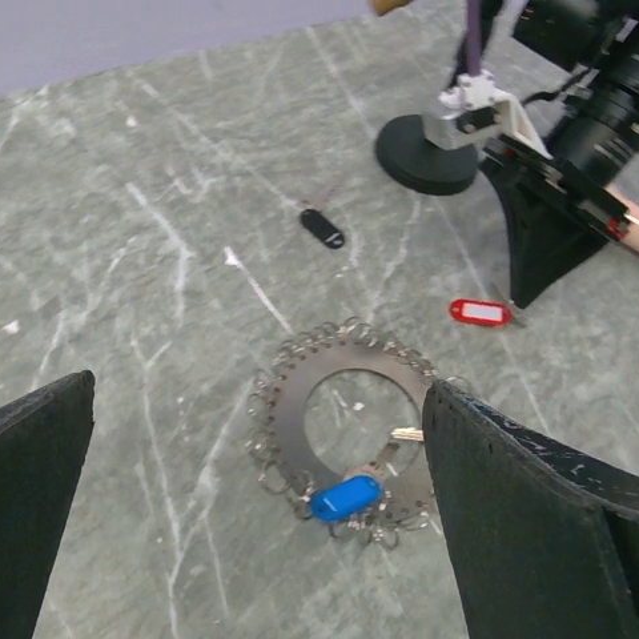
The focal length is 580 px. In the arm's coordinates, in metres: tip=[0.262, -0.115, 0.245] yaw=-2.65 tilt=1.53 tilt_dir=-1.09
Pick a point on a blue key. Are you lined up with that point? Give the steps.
Blue key: at (348, 498)
Where the gripper would land if lowered vertically: (216, 591)
Offset right in the image ≈ 0.077 m
Offset up in the image ≈ 0.053 m
Image right, in the arm's axes = (cos(yaw), sin(yaw)) = (cos(-2.65), sin(-2.65)) = (-0.882, -0.472)
Image up, in the arm's axes = (-sin(yaw), cos(yaw)) = (0.472, -0.882)
Move = offset right × image right + offset up × image up = 0.077 × (-0.882, -0.472) + 0.053 × (0.472, -0.882) = (-0.043, -0.083) m
Goal = tip + move = (0.262, -0.115) + (-0.043, -0.083) = (0.219, -0.198) m
Distance to move = √((-0.043)² + (-0.083)²) = 0.093 m
Lined up (within 0.02 m)? 0.093 ≥ 0.02, so no
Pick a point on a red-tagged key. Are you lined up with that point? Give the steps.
Red-tagged key: at (485, 313)
Where the gripper would land if lowered vertically: (216, 591)
Offset right in the image ≈ 0.207 m
Offset up in the image ≈ 0.219 m
Image right, in the arm's axes = (cos(yaw), sin(yaw)) = (cos(-2.65), sin(-2.65)) = (-0.882, -0.472)
Image up, in the arm's axes = (-sin(yaw), cos(yaw)) = (0.472, -0.882)
Move = offset right × image right + offset up × image up = 0.207 × (-0.882, -0.472) + 0.219 × (0.472, -0.882) = (-0.079, -0.291) m
Goal = tip + move = (0.262, -0.115) + (-0.079, -0.291) = (0.183, -0.406) m
Distance to move = √((-0.079)² + (-0.291)²) = 0.302 m
Lined up (within 0.02 m)? 0.302 ≥ 0.02, so no
